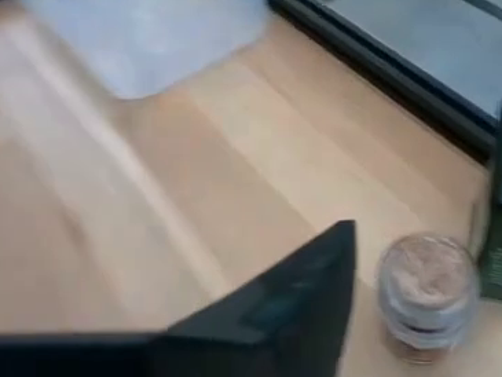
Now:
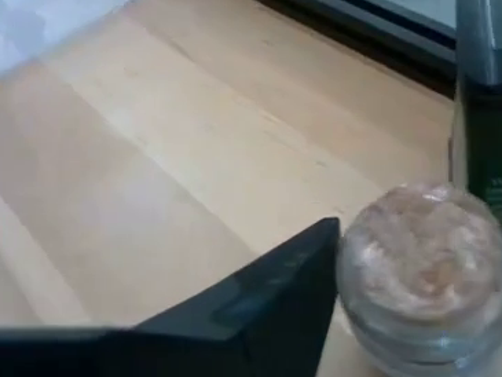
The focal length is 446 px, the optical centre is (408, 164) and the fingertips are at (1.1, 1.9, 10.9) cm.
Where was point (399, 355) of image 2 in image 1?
[405, 324]
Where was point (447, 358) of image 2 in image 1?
[436, 328]
